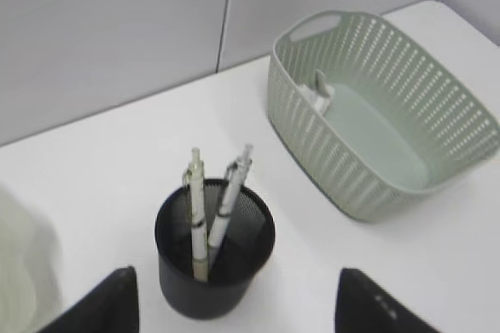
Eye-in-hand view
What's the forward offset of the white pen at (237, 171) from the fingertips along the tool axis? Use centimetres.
I'd say 17.0 cm.
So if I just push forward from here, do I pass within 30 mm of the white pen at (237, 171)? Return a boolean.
true
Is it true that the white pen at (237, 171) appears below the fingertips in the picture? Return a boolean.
False.
